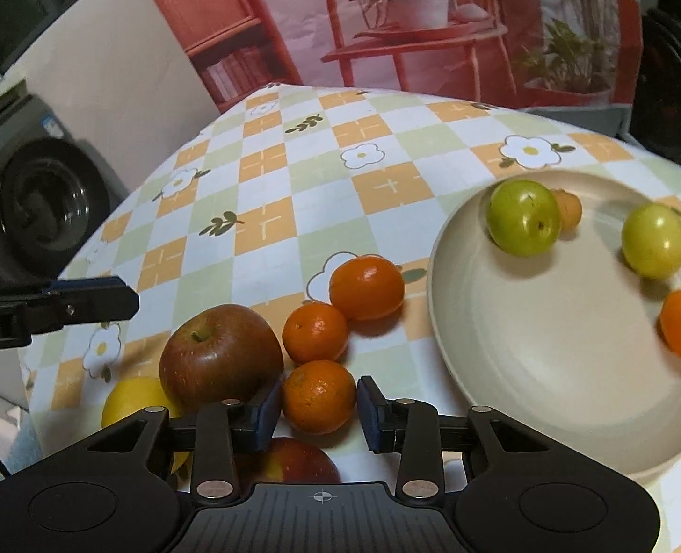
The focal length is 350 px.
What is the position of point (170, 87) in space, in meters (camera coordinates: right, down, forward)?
(-0.534, -0.631, 0.917)

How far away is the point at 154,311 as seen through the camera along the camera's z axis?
0.269 metres

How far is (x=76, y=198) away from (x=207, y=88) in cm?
68.7

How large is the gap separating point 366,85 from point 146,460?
34.16 inches

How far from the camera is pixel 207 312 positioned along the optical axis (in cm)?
15.5

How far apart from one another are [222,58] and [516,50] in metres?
0.710

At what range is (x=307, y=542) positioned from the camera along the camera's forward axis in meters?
0.042

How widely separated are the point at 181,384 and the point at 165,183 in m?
0.375

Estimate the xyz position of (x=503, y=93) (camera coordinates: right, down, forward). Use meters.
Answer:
(0.438, -0.494, 0.764)

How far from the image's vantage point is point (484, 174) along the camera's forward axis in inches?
10.21

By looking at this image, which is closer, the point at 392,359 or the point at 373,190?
the point at 392,359

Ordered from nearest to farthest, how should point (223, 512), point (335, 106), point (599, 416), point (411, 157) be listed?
point (223, 512)
point (599, 416)
point (411, 157)
point (335, 106)

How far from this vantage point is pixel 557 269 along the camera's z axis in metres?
0.184

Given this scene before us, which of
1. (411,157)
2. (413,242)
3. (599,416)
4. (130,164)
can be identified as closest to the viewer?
(599,416)

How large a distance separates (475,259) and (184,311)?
0.710ft

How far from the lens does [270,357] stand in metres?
0.146

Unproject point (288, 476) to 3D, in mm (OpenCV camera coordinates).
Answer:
(-17, 69, 106)

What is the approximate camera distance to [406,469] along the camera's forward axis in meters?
0.063

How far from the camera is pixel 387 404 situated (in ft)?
0.342

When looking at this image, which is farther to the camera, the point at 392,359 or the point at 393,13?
the point at 393,13

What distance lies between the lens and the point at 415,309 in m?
0.203

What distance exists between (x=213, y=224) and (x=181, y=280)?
6.7 centimetres

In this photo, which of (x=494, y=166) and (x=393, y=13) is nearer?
(x=494, y=166)
